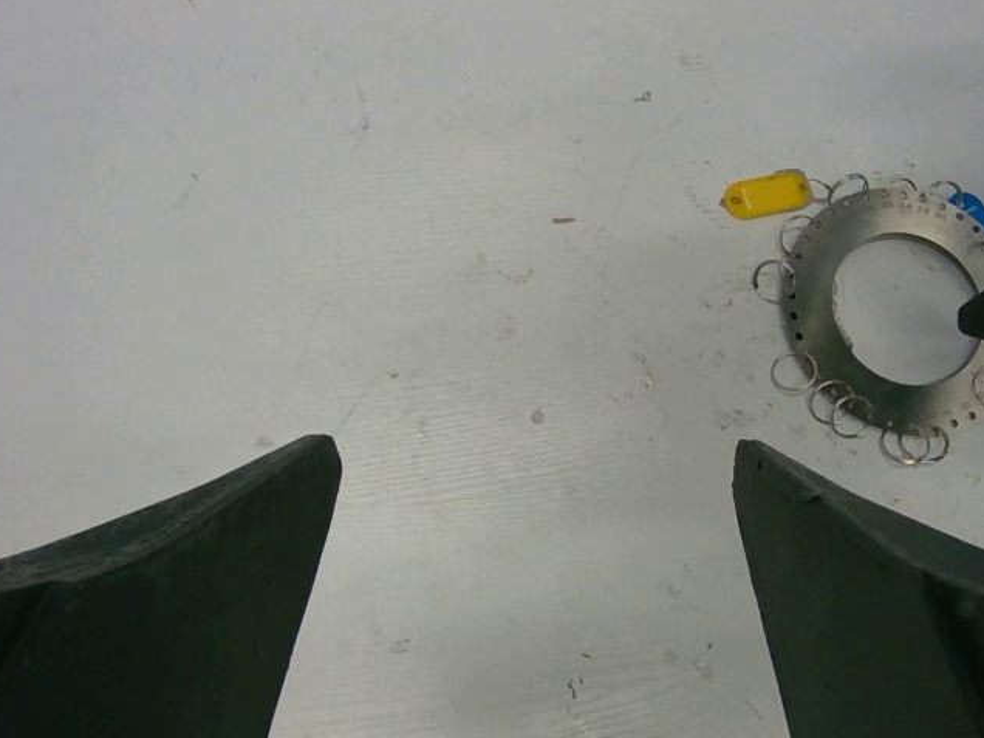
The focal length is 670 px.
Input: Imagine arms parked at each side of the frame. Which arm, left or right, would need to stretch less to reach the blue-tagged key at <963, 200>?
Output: right
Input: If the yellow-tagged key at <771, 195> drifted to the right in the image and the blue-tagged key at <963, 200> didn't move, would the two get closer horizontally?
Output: yes
